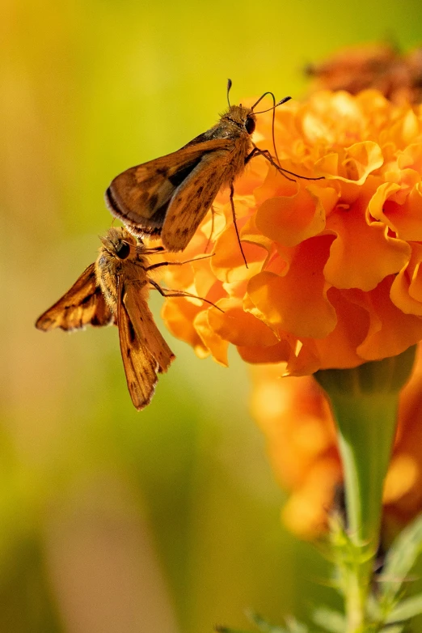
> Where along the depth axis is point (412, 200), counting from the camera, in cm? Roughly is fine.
10 cm.
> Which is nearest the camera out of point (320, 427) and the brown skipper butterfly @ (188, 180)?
The brown skipper butterfly @ (188, 180).
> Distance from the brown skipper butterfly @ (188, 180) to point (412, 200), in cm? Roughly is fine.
2 cm.
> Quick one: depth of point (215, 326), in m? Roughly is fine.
0.10 m.
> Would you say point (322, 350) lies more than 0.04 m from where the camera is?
Yes.
